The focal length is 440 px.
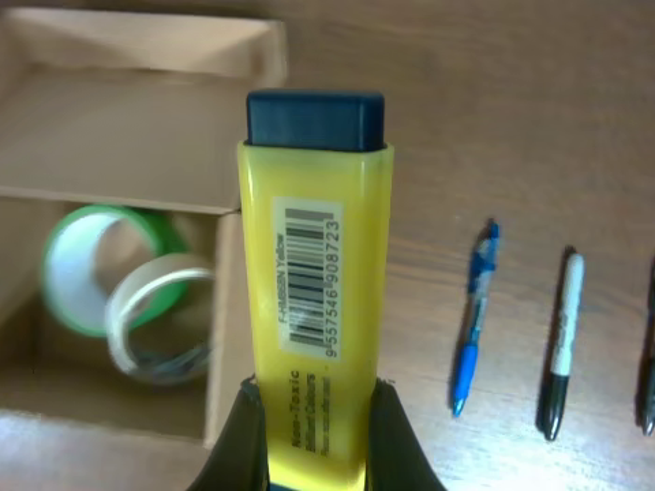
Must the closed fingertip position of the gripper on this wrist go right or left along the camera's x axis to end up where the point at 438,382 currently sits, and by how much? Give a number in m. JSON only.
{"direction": "right", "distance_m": 0.086}

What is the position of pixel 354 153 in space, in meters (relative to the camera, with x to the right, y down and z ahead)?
(0.004, -0.014, 0.069)

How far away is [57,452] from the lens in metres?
0.366

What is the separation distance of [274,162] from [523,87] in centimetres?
30.8

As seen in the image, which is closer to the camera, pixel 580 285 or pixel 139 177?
pixel 139 177

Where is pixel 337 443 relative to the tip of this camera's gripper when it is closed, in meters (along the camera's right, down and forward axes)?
(0.004, 0.003, -0.010)

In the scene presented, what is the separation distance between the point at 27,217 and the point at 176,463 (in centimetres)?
23.0

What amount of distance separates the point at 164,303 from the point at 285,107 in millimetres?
287

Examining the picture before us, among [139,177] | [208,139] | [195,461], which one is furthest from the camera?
[195,461]

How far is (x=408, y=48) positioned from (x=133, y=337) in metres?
0.309

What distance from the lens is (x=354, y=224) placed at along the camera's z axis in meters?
0.072

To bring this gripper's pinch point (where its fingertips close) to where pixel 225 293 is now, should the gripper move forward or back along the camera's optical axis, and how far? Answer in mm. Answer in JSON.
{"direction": "forward", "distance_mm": 149}

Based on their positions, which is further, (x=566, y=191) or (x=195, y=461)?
(x=195, y=461)

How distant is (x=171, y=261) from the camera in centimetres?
29.2

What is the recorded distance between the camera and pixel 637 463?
0.326 meters

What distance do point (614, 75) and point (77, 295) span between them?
421 mm

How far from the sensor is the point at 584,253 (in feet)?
1.060

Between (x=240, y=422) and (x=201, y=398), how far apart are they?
254 mm

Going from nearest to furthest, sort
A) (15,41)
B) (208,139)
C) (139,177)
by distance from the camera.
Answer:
(139,177) < (208,139) < (15,41)

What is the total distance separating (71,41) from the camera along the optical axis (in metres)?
0.326

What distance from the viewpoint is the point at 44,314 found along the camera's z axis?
1.168 feet

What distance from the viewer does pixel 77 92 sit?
31.0cm

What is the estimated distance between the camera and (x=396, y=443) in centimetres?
6.8

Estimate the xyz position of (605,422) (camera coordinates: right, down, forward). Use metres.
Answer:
(0.205, 0.130, 0.327)

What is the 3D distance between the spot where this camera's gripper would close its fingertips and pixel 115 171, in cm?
22.3

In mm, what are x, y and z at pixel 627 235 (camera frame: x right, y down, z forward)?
(215, -7, 320)

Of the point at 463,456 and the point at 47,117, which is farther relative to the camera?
the point at 463,456
